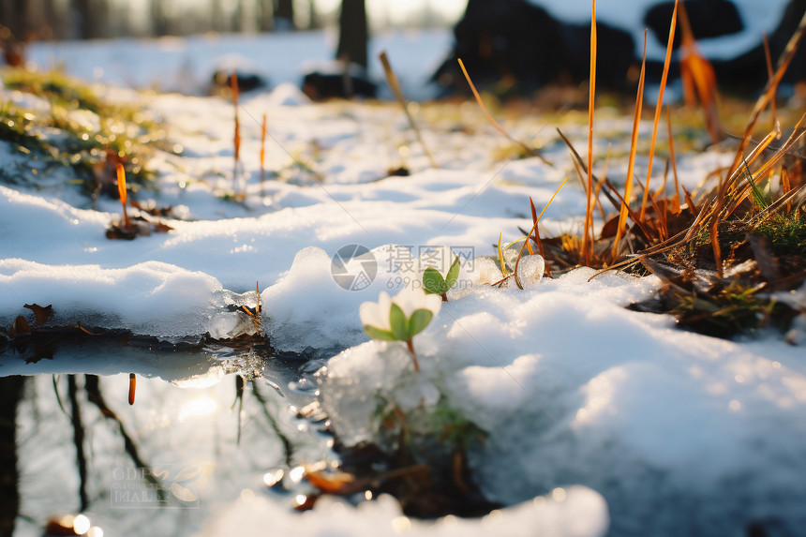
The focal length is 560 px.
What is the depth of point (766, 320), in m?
0.229
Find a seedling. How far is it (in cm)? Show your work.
Pixel: (399, 317)
Edge pixels: (362, 323), (439, 308)
Apparent span = √((439 − 362)² + (323 − 308)²) = 78 px
Real span ≈ 3.1 cm
Depth = focal length × real span ÷ apparent span = 560 × 3.1 ÷ 78 = 22.3 cm
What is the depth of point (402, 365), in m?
0.232
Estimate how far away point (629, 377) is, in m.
0.212
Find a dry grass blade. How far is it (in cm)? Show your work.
Pixel: (633, 154)
Edge pixels: (614, 259), (646, 32)
Apparent span = √((646 − 614)² + (259 − 32)²) = 229 px
Real span ≈ 12.0 cm
Depth = focal length × real span ÷ apparent span = 560 × 12.0 ÷ 229 = 29.3 cm
